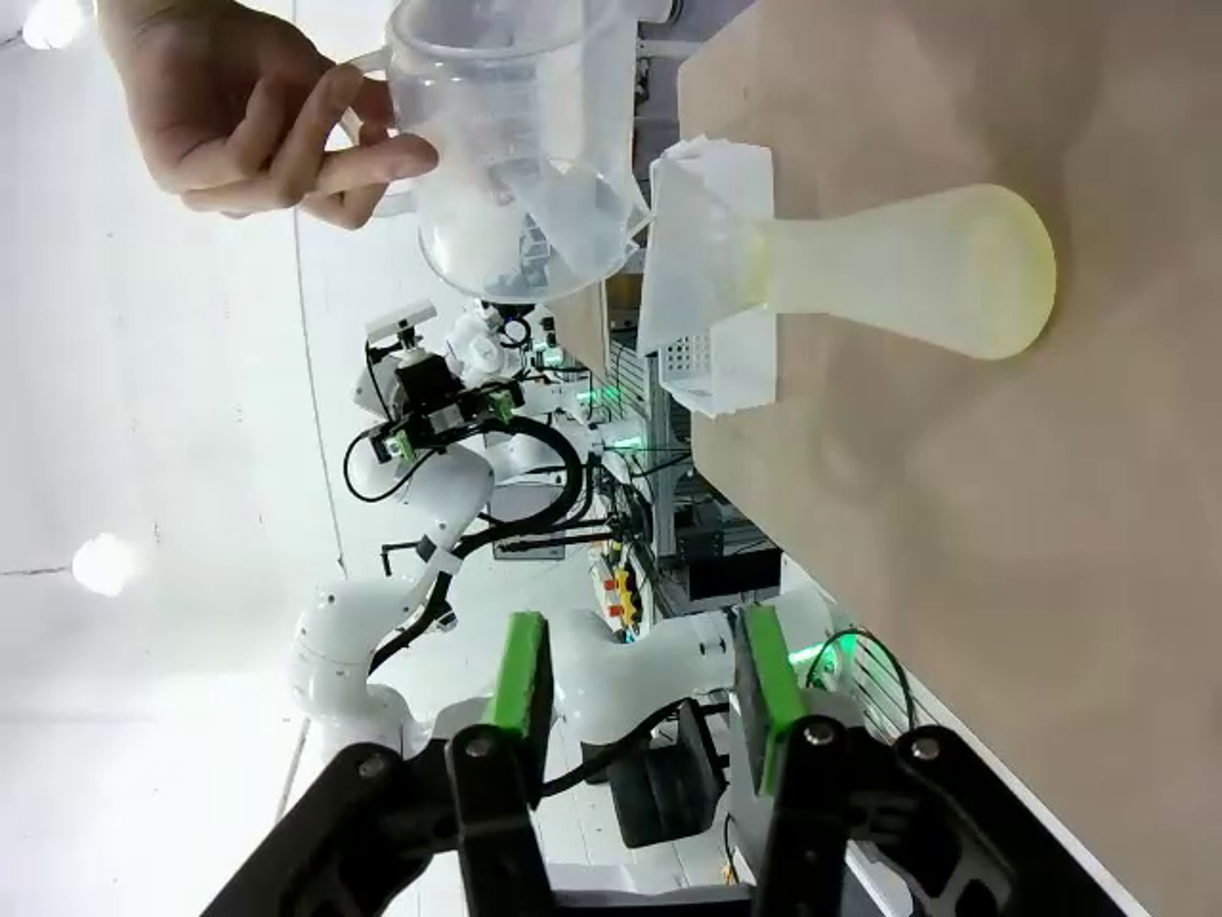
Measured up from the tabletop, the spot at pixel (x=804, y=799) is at 267 mm.
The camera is 304 mm above the tabletop.
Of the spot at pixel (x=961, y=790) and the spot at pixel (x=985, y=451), the spot at pixel (x=961, y=790) is higher.
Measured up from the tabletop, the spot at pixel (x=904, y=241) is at 98 mm.
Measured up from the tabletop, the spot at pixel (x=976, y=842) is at 246 mm.
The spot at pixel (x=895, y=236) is 102 mm above the tabletop.
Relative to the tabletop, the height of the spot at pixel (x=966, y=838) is 246 mm.
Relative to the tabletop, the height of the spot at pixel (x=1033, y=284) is 26 mm.
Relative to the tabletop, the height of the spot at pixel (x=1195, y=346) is 0 mm.
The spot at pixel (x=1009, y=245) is 38 mm above the tabletop.
